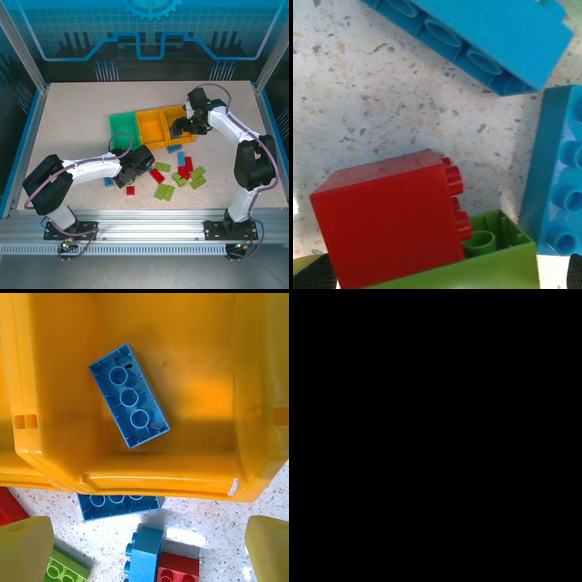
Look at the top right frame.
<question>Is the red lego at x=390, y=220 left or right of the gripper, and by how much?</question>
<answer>Just about 0.018 m left.</answer>
